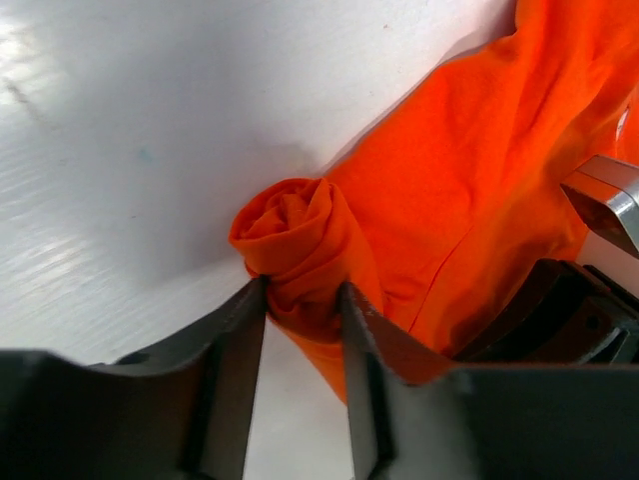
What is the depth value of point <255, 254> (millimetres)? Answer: It's 136 millimetres away.
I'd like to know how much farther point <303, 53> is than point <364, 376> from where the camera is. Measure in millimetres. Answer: Point <303, 53> sits 68 millimetres further back.
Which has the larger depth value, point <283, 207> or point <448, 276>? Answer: point <448, 276>
